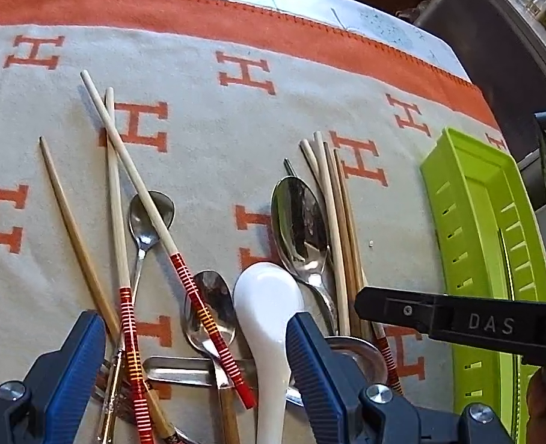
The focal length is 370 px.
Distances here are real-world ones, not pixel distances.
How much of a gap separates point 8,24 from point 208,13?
192 millimetres

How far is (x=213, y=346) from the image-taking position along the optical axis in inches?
7.28

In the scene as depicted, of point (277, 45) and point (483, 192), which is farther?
point (483, 192)

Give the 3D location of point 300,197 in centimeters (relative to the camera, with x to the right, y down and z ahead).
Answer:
(1.7, -1.5, 22.7)

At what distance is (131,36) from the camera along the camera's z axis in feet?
0.89

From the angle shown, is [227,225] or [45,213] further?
[227,225]

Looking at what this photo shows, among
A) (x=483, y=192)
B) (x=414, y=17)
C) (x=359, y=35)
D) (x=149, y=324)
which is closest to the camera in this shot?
(x=149, y=324)

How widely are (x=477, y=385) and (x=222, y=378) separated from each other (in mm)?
187

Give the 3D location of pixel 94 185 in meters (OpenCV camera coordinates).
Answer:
(-0.107, -0.023, 0.204)

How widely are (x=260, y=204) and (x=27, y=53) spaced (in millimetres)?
222

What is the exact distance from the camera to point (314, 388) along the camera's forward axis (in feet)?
0.31

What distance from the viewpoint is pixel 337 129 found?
302 mm

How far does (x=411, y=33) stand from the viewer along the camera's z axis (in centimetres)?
48.1

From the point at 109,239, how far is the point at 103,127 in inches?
3.24

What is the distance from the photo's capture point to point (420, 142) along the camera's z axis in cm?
34.3

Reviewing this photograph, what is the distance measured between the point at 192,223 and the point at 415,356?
0.593 feet

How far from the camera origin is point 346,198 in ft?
0.86

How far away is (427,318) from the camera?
17.2 centimetres

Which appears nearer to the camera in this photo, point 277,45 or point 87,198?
point 87,198

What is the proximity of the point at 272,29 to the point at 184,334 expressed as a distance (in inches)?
11.78

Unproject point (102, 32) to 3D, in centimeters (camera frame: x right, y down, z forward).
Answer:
(-13.7, -16.5, 26.2)

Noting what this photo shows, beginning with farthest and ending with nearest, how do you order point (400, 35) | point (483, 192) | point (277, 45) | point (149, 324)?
point (400, 35)
point (483, 192)
point (277, 45)
point (149, 324)

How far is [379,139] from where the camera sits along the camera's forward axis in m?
0.32
